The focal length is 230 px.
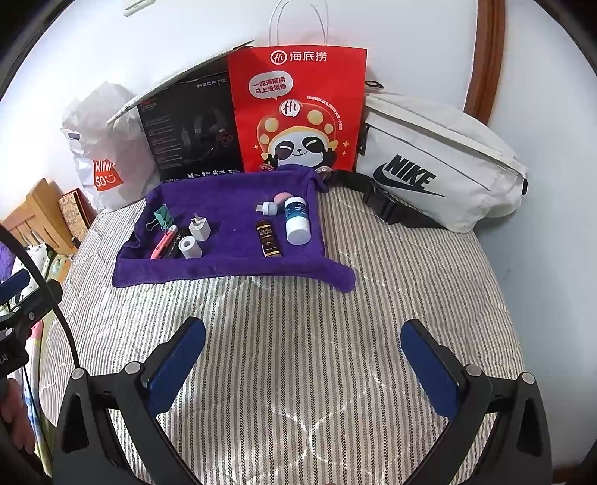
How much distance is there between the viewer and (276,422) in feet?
0.661

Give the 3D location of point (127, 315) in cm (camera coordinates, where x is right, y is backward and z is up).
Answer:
(-27.7, -27.4, -9.8)

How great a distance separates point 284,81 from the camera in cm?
30.3

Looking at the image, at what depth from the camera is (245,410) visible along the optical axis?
208 millimetres

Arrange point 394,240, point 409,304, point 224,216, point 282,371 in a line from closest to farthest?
1. point 282,371
2. point 409,304
3. point 394,240
4. point 224,216

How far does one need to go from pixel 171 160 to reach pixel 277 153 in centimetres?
24.3

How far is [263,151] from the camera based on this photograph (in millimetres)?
404

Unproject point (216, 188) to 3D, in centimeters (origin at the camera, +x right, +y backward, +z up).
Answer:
(-17.2, -42.0, 12.9)

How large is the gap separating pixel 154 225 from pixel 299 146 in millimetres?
312

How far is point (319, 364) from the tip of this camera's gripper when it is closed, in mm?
149

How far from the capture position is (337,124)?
367mm

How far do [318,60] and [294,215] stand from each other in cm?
26.7

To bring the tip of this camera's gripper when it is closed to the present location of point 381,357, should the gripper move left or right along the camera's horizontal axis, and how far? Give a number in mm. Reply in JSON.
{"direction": "right", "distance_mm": 93}

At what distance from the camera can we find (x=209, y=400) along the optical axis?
21.2 centimetres

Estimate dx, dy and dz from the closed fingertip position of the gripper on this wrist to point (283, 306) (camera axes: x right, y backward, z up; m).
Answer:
(-0.027, -0.163, -0.032)

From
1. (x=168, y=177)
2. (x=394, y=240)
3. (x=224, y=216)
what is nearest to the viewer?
(x=394, y=240)

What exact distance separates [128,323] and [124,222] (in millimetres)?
267

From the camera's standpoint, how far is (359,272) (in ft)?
1.054

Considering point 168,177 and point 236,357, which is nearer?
point 236,357

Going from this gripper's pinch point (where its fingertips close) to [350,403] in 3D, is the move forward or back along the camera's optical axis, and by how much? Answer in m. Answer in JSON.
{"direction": "forward", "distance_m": 0.084}

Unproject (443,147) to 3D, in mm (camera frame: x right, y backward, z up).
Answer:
(229, -296, 174)

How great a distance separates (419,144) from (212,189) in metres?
0.395

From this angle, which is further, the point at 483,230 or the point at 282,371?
the point at 483,230

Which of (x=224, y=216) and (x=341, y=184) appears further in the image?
(x=341, y=184)

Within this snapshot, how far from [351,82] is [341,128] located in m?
0.093

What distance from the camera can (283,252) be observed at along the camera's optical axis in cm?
33.8

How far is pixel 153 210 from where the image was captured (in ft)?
1.252
